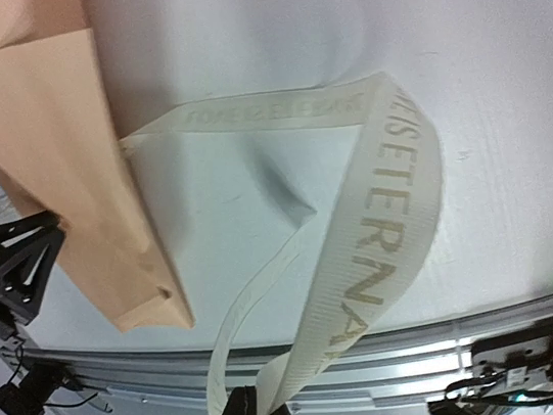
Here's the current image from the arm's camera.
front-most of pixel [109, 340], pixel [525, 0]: pixel [525, 0]
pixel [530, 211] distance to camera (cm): 19.0
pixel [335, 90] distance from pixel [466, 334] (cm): 20.7
